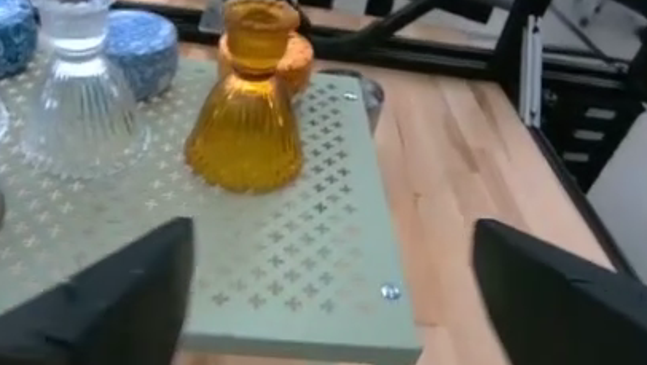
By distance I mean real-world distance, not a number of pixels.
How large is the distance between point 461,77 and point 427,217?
35.9 cm

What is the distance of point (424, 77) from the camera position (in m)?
0.797

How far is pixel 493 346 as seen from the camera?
0.451 meters

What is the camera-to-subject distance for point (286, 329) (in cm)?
25.4

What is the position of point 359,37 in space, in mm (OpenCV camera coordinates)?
(52, -217, 764)

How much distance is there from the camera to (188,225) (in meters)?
0.103

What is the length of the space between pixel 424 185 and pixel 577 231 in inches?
6.47

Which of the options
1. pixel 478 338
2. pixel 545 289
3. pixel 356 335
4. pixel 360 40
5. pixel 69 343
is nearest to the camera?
pixel 69 343

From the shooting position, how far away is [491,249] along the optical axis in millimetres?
102

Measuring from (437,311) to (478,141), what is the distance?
0.289m

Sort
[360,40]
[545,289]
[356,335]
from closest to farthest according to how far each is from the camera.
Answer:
1. [545,289]
2. [356,335]
3. [360,40]

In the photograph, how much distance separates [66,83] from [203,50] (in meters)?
0.406

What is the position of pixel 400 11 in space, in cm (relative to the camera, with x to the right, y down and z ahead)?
(11.1, -24.8, 74.5)

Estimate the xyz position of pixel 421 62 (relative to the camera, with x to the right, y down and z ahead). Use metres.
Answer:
(0.147, -0.181, 0.782)

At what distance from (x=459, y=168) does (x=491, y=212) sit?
0.075m

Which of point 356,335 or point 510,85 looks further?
point 510,85

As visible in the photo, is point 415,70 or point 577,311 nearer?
point 577,311

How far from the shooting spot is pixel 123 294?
0.071m

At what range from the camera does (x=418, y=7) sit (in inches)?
28.80

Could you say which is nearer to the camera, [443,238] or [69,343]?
[69,343]

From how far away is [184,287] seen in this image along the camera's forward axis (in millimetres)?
99

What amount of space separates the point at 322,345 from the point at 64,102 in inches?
8.28

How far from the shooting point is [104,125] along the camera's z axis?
12.37 inches
